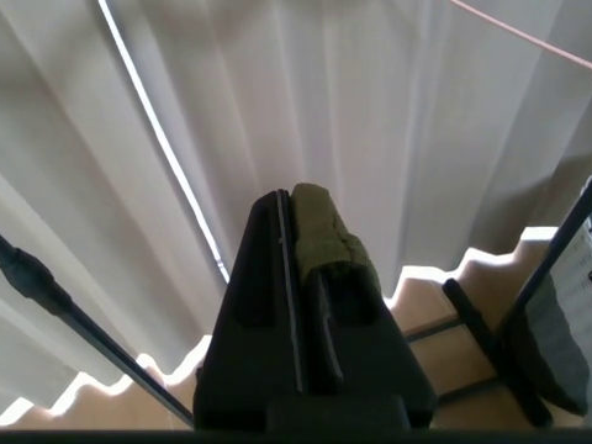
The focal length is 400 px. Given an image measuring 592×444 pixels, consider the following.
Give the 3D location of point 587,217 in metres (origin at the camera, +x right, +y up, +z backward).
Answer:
(0.483, 0.007, -0.712)

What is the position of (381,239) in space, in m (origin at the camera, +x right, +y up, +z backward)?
(0.195, -0.042, -0.954)

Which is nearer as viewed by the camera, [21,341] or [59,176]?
[59,176]

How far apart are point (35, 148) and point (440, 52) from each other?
615 mm

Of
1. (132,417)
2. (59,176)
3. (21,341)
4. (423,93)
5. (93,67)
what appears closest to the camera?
(93,67)

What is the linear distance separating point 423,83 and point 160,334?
800 mm

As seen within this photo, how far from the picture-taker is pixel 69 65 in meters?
0.466

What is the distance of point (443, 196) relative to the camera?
92.2cm

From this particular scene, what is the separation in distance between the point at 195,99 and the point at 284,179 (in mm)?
232

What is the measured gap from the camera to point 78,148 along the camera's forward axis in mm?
555

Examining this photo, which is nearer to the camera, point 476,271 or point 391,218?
point 391,218

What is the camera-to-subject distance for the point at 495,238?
1099 mm

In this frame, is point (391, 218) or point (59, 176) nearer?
point (59, 176)

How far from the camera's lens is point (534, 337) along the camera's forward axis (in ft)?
2.951

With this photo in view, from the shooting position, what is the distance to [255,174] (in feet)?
2.321

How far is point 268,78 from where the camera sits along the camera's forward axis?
571 millimetres

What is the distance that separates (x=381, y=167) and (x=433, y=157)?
113 mm

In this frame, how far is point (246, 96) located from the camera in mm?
586

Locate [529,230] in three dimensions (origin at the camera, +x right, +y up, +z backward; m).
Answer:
(0.607, -0.021, -1.106)

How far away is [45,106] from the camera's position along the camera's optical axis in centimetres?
49.2

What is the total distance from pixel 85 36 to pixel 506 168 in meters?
0.838

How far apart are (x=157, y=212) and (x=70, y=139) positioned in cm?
19.4

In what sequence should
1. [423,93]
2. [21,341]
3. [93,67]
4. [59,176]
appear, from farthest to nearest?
[21,341] → [423,93] → [59,176] → [93,67]
